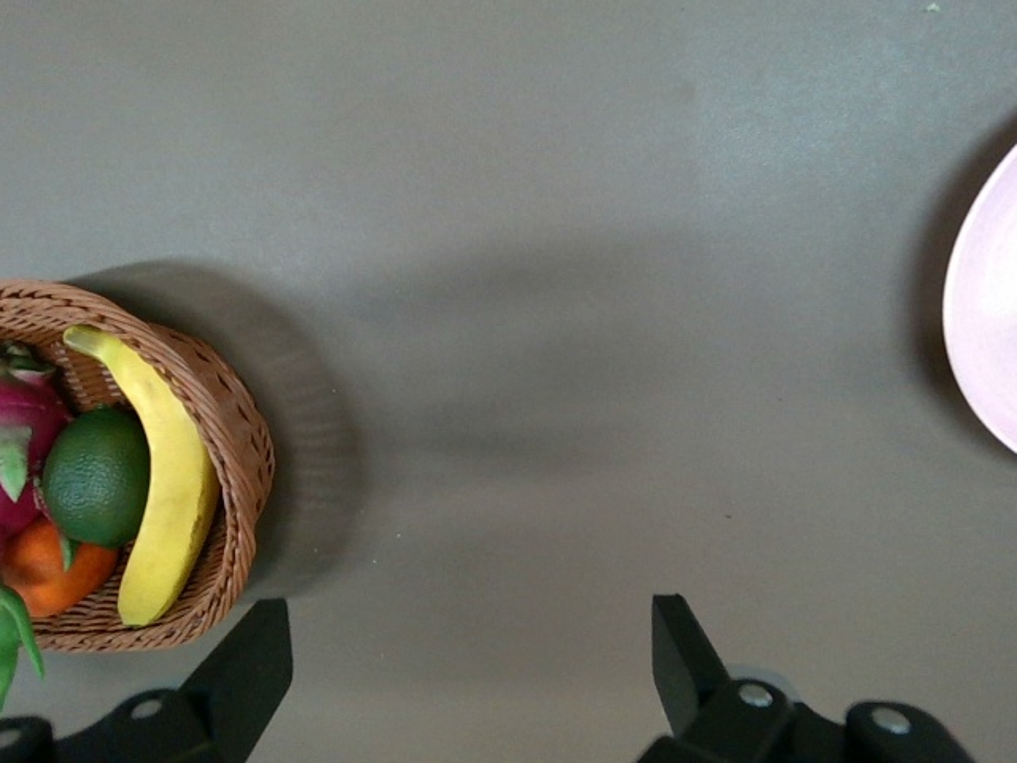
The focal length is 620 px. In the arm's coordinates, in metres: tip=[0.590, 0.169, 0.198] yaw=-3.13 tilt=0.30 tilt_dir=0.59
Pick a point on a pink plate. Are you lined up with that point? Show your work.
Pink plate: pixel (979, 294)
Spot straight below the gripper: (578, 393)
Gap right in the image: about 0.185 m
Gap up in the image: about 0.063 m
Image right, in the arm's axes = (cos(yaw), sin(yaw)) = (cos(-3.13), sin(-3.13)) = (-1.000, -0.012)
Image up, in the arm's axes = (-sin(yaw), cos(yaw)) = (0.012, -1.000)
Move = gap right * image right + gap up * image up = 0.185 * (-1.000, -0.012) + 0.063 * (0.012, -1.000) = (-0.184, -0.065) m
New position = tip + move = (0.590, 0.169) + (-0.184, -0.065) = (0.406, 0.104) m
Length of the move = sqrt((-0.184)^2 + (-0.065)^2) = 0.195 m
Lined up (within 0.02 m)? 0.195 >= 0.02, so no
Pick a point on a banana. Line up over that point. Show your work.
Banana: pixel (185, 484)
Spot straight below the gripper: (578, 393)
Gap right in the image: about -0.227 m
Gap up in the image: about -0.052 m
Image right, in the arm's axes = (cos(yaw), sin(yaw)) = (cos(-3.13), sin(-3.13)) = (-1.000, -0.012)
Image up, in the arm's axes = (-sin(yaw), cos(yaw)) = (0.012, -1.000)
Move = gap right * image right + gap up * image up = -0.227 * (-1.000, -0.012) + (-0.052) * (0.012, -1.000) = (0.226, 0.055) m
New position = tip + move = (0.590, 0.169) + (0.226, 0.055) = (0.816, 0.224) m
Length of the move = sqrt(0.226^2 + 0.055^2) = 0.233 m
Lined up to begin with (within 0.02 m)? 0.233 >= 0.02, so no
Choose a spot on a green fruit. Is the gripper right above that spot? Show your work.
Green fruit: pixel (97, 461)
Spot straight below the gripper: (578, 393)
Gap right in the image: about -0.277 m
Gap up in the image: about -0.039 m
Image right, in the arm's axes = (cos(yaw), sin(yaw)) = (cos(-3.13), sin(-3.13)) = (-1.000, -0.012)
Image up, in the arm's axes = (-sin(yaw), cos(yaw)) = (0.012, -1.000)
Move = gap right * image right + gap up * image up = -0.277 * (-1.000, -0.012) + (-0.039) * (0.012, -1.000) = (0.277, 0.042) m
New position = tip + move = (0.590, 0.169) + (0.277, 0.042) = (0.867, 0.211) m
Length of the move = sqrt(0.277^2 + 0.042^2) = 0.280 m
Lined up (within 0.02 m)? 0.280 >= 0.02, so no
